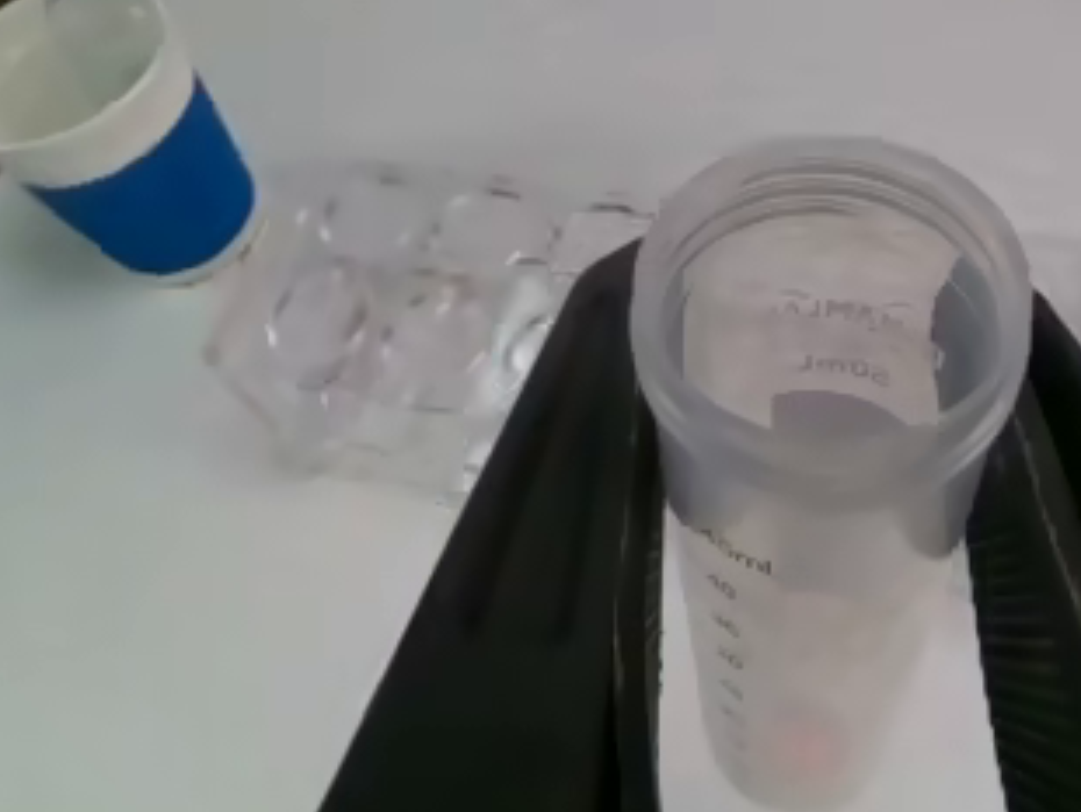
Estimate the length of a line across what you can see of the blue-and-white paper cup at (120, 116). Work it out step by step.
Physical size ≈ 7.0 cm
Opposite edges: (52, 208), (179, 38)
Size in the image = √((179 − 52)² + (208 − 38)²) = 212 px
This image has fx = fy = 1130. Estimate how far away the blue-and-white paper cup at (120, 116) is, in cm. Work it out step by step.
Distance = focal length × physical size ÷ size in the image = 1130 × 7.0 ÷ 212 = 37.3 cm
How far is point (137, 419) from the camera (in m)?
0.397
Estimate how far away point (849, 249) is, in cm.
11.0
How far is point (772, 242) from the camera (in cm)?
10.9
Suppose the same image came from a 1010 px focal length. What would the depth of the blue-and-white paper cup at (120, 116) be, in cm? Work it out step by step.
Distance = focal length × physical size ÷ size in the image = 1010 × 7.0 ÷ 212 = 33.3 cm
